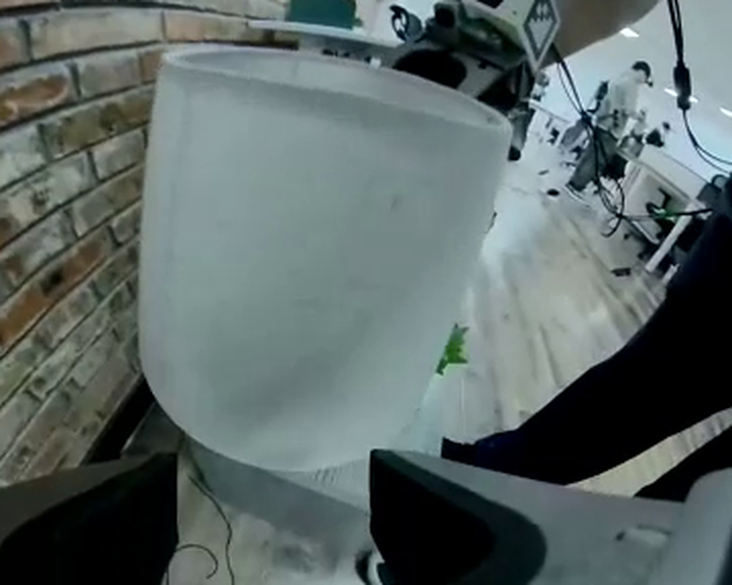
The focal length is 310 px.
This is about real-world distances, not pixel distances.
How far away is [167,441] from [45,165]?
613 millimetres

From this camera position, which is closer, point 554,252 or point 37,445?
point 37,445

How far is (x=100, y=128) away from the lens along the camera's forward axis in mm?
281

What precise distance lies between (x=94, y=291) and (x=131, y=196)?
6.57 inches

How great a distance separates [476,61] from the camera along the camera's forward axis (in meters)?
0.23

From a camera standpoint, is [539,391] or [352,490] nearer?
[352,490]

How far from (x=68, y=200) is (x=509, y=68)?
1.617 feet

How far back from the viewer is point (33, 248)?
0.23m

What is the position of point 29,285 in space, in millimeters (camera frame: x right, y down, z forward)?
(-393, -12, 229)

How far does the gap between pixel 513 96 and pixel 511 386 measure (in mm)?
1077

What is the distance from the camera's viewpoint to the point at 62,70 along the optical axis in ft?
0.63

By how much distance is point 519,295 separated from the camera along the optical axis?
60.18 inches

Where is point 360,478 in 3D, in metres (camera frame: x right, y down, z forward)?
(0.003, 0.219, 0.335)

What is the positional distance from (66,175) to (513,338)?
1.47 m

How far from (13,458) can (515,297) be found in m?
1.77

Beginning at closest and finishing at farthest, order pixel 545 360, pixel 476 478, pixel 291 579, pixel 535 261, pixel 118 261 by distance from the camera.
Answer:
pixel 476 478 → pixel 118 261 → pixel 291 579 → pixel 545 360 → pixel 535 261

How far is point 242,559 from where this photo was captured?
45.4 cm

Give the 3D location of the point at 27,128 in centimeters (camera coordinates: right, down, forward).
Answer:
(-33.7, -18.3, 17.6)

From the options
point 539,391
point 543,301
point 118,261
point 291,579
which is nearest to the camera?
point 118,261

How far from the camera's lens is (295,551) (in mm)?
504

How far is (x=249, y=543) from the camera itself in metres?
0.48

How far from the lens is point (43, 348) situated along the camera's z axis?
0.875ft

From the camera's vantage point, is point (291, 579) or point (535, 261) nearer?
point (291, 579)
